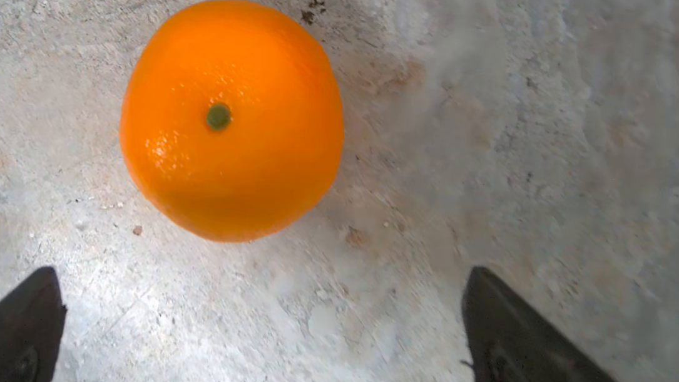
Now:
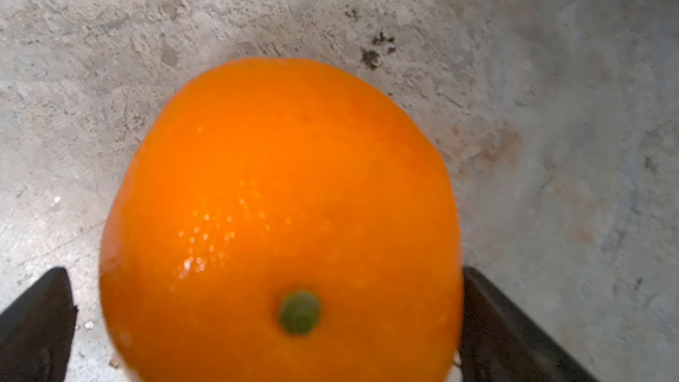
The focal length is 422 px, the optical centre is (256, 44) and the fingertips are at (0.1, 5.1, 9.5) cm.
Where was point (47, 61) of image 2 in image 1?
[96, 31]
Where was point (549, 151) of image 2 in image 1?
[447, 76]
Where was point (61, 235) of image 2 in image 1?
[103, 144]
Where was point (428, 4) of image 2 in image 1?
out of view
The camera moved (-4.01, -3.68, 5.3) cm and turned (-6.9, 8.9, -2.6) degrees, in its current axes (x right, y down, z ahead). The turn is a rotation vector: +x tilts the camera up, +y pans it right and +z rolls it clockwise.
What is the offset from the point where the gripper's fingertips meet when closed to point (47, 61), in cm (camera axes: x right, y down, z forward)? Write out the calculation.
In image 1: (96, 31)
Lens distortion: small
Corrected for the turn = (96, 31) rotated by (6.9, -8.9, 2.6) degrees = (15, -33)
Parallax in y = -33 − 61 = -94 px
Pixels from centre = -33 − 44 = -77 px
Depth = (focal length × move down − pixels from centre × move ahead) / parallax = (422 × (-3.68) − (-77) × 5.3) / (-94) = (-1552.96 − (-408.1)) / (-94) = -1144.86 / (-94) = 12.2 cm
Right of the camera = (x − centre x) × depth / focal length = (47 − 256) × 12.2 / 422 = -6.0 cm
Down from the camera = (y − centre y) × depth / focal length = (61 − 44) × 12.2 / 422 = 0.5 cm
From the fingertips = (right, down, depth) − fingertips = (-6.0, 0.5, 12.2) − (0.1, 5.1, 9.5) = (-6.1, -4.6, 2.7) cm
Between the fingers? no
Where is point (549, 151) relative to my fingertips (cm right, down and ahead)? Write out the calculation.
In image 1: (447, 76)
Lens distortion: small
Corrected for the turn = (447, 76) rotated by (6.9, -8.9, 2.6) degrees = (372, 31)
Parallax in x = 372 − 549 = -177 px
Pixels from centre = 372 − 256 = 116 px
Depth = (focal length × move right − pixels from centre × move ahead) / parallax = (422 × (-4.01) − 116 × 5.3) / (-177) = (-1692.22 − 614.8) / (-177) = -2307.02 / (-177) = 13.0 cm
Right of the camera ≈ 9.1 cm
Down from the camera ≈ 3.0 cm
From the fingertips = (right, down, depth) − fingertips = (9.1, 3.0, 13.0) − (0.1, 5.1, 9.5) = (9.0, -2.1, 3.5) cm
Between the fingers? no
